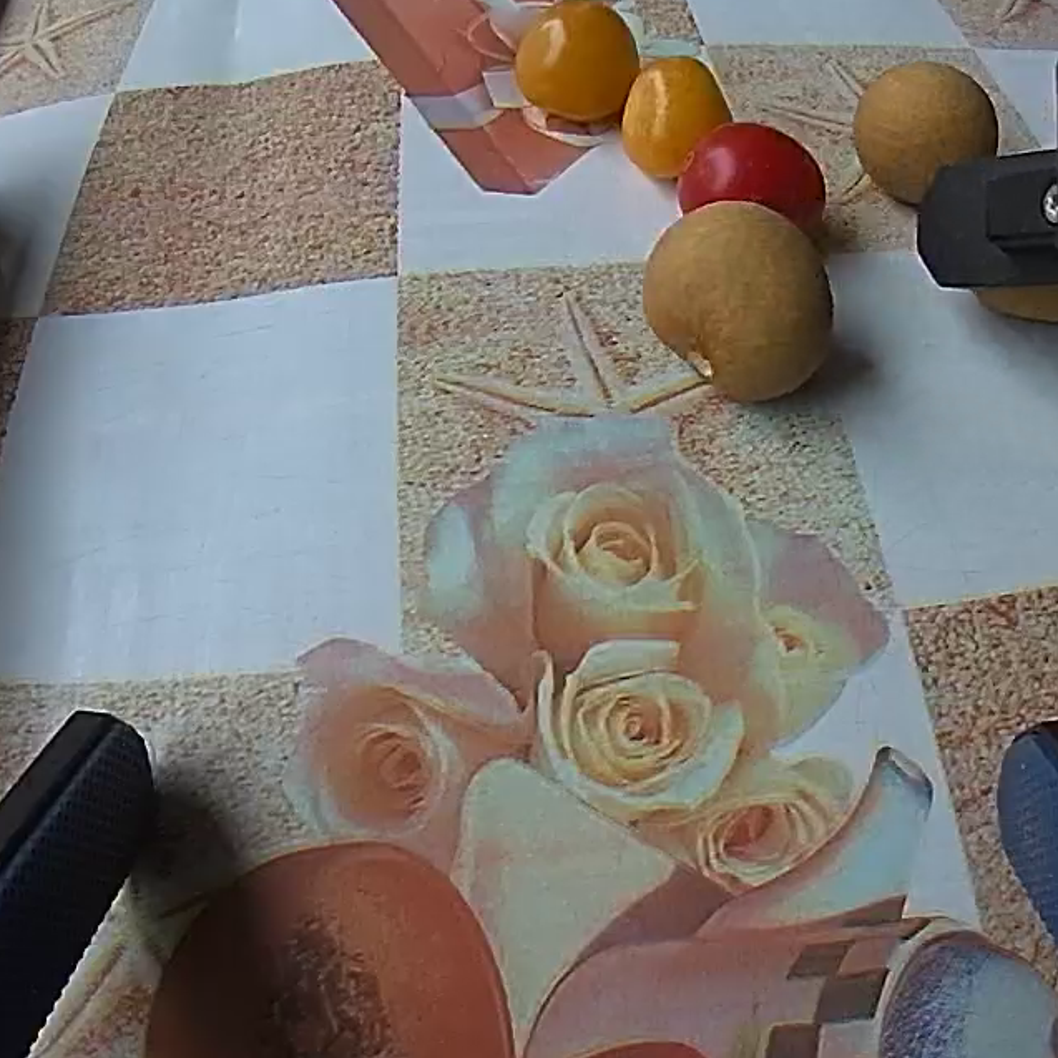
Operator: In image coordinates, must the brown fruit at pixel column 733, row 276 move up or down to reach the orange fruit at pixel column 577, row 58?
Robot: Up.
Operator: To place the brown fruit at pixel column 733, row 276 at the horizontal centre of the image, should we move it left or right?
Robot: Left.
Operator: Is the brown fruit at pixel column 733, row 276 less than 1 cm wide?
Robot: No.
